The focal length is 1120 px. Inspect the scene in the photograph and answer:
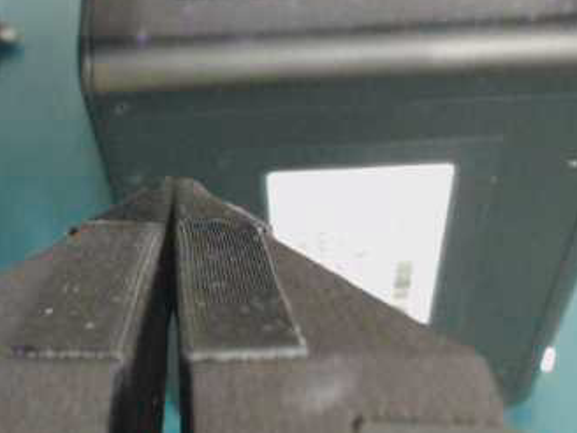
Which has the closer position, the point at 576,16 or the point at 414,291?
the point at 576,16

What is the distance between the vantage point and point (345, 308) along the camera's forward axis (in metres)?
0.101

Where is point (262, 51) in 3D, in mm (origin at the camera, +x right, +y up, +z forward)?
(-5, 33, 224)

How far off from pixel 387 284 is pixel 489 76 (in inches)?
3.43

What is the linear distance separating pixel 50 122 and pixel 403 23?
258 mm

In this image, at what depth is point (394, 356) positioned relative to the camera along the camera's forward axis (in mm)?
89

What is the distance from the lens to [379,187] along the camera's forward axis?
0.261 m

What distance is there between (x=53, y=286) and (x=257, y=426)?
34 mm

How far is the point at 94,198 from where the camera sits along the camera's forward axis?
17.01 inches

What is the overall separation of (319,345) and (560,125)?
0.164 metres

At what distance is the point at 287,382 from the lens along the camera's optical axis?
8.5 cm

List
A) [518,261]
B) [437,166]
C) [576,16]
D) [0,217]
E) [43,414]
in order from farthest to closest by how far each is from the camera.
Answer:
[0,217]
[518,261]
[437,166]
[576,16]
[43,414]

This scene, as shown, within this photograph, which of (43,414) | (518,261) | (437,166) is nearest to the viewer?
(43,414)

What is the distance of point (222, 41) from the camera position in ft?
0.734

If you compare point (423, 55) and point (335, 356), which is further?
point (423, 55)

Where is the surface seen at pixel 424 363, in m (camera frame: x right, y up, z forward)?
(0.010, -0.011, 0.088)

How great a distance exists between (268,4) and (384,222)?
0.070 m

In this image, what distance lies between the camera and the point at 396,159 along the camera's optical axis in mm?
251

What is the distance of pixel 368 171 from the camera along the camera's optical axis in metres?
0.255

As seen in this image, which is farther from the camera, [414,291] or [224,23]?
[414,291]

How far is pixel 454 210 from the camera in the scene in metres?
0.271

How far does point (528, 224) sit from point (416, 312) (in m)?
0.050

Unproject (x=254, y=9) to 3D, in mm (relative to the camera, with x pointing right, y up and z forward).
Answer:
(-7, 42, 226)
